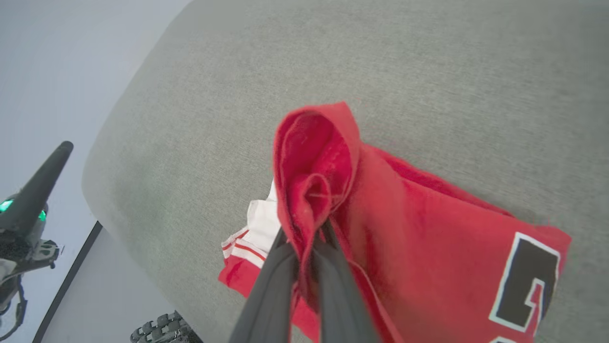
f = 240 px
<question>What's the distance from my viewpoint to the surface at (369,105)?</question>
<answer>9.2 inches</answer>
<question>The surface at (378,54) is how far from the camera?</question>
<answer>10.0 inches</answer>
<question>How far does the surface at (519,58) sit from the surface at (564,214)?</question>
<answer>5.5 inches</answer>
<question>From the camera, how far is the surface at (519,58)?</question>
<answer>8.0 inches</answer>
